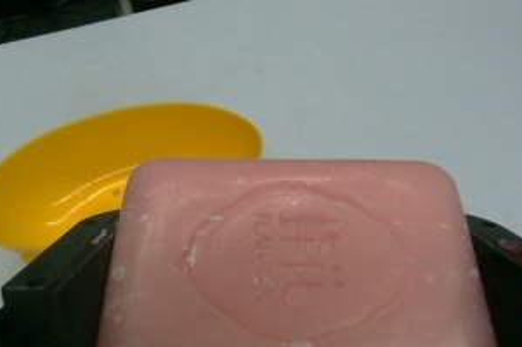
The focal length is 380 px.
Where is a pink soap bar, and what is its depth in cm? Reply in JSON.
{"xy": [297, 297], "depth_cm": 7.0}
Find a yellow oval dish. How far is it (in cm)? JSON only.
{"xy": [56, 183], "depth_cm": 18.5}
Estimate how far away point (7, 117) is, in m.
0.265
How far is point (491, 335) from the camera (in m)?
0.070
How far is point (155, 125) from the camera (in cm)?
19.1
